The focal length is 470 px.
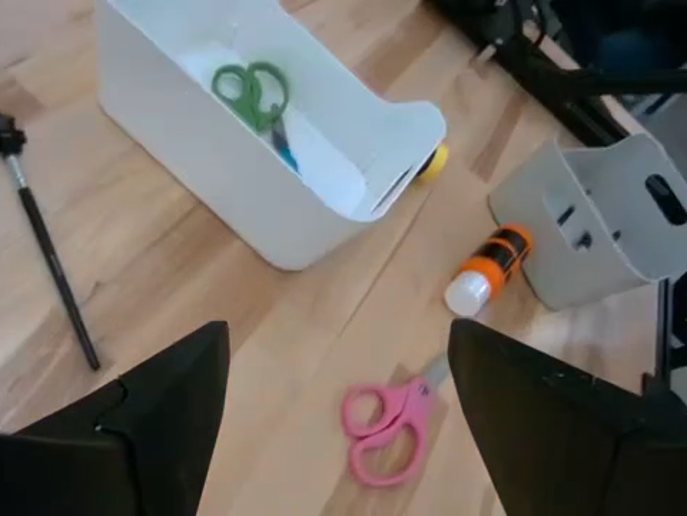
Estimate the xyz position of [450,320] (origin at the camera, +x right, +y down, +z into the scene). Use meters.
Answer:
(0.078, 0.046, 0.352)

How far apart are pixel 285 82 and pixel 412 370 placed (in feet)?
0.754

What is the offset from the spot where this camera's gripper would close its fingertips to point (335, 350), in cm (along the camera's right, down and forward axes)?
(-0.6, 3.7, 18.0)

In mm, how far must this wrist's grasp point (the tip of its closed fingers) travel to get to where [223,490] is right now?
158

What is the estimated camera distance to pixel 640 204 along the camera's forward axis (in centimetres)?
50.5

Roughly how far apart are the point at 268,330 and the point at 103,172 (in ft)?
0.441

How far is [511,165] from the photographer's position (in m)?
0.499

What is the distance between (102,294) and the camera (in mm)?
231

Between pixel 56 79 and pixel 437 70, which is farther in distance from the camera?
pixel 437 70

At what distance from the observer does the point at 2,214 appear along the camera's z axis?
22.3 centimetres

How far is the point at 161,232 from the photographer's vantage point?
26.4cm

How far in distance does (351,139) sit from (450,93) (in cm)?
19.9

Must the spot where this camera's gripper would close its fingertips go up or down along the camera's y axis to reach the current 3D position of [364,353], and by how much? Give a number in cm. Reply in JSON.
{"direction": "down", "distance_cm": 4.1}

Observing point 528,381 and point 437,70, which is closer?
point 528,381

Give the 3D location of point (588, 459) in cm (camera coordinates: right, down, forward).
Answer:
(3.4, 2.8, 6.6)

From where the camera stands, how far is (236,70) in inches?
13.46

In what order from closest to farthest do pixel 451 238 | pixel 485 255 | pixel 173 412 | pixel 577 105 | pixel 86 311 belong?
pixel 173 412 < pixel 86 311 < pixel 485 255 < pixel 451 238 < pixel 577 105

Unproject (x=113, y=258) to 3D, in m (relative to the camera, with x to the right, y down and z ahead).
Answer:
(-0.126, 0.000, 0.243)

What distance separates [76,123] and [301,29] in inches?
6.44

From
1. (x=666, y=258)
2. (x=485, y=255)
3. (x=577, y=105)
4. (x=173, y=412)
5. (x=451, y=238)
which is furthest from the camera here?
(x=577, y=105)

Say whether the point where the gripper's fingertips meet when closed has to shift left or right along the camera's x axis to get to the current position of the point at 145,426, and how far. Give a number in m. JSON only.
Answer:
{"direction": "left", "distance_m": 0.027}

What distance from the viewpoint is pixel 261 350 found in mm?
264

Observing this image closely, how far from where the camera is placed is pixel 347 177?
359mm

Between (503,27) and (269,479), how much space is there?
0.561 meters

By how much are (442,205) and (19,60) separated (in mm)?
326

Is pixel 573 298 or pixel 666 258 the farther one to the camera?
pixel 666 258

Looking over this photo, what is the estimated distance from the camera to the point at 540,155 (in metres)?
0.403
